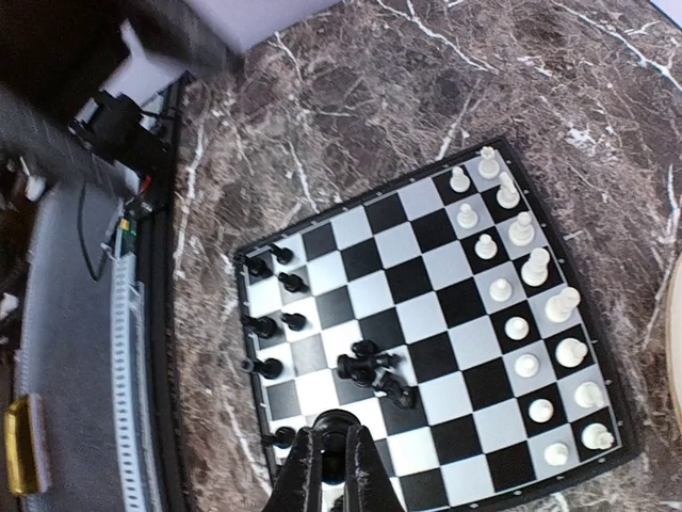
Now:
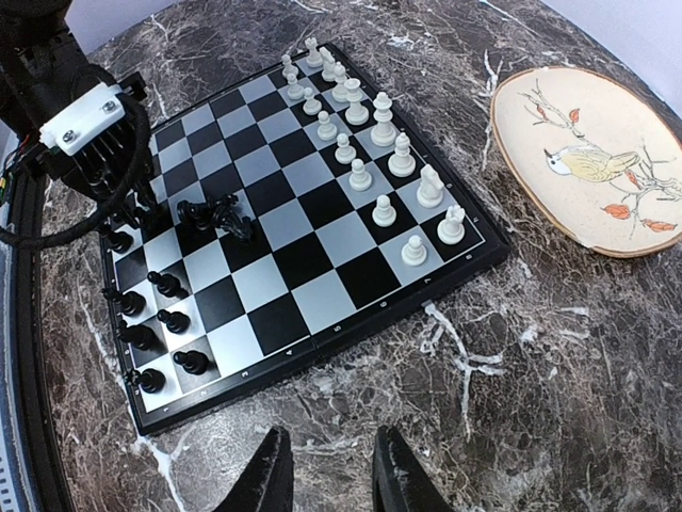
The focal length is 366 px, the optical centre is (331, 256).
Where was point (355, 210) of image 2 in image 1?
[515, 398]
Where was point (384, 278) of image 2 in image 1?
[524, 471]
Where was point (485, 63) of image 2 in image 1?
[669, 188]
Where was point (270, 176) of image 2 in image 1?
[434, 337]
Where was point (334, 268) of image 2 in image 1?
[483, 453]
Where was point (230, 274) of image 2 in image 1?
[386, 437]
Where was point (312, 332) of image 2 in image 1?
[452, 504]
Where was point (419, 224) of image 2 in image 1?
[569, 422]
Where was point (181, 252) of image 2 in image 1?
[338, 401]
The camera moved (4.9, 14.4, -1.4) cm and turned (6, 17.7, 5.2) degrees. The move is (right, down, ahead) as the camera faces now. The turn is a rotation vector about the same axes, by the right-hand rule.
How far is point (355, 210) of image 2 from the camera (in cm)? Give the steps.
In image 1: (515, 398)
Lens distortion: too large to triangulate
Depth by eye ≈ 25.0 cm
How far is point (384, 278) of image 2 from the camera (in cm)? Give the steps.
In image 1: (524, 471)
Lens distortion: too large to triangulate
Depth by eye ≈ 22.7 cm
